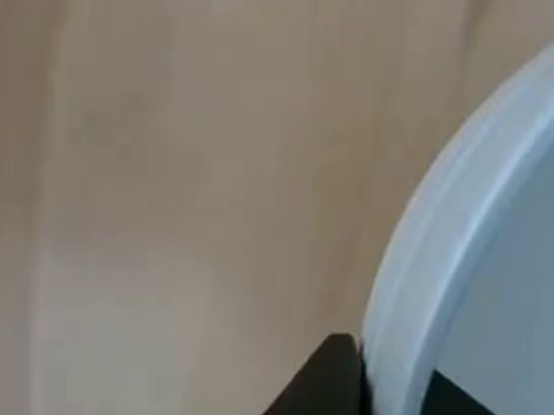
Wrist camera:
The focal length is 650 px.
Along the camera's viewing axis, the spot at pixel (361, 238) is 6.7 in out.
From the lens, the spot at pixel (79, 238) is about 5.8 in away.
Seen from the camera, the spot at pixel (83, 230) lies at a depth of 5.8 in.
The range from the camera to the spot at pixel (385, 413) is 3.2 in.
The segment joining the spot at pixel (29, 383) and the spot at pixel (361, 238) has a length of 3.5 in.
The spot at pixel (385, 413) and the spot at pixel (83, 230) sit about 3.6 in from each other.
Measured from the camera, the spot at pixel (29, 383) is 6.0 in away.
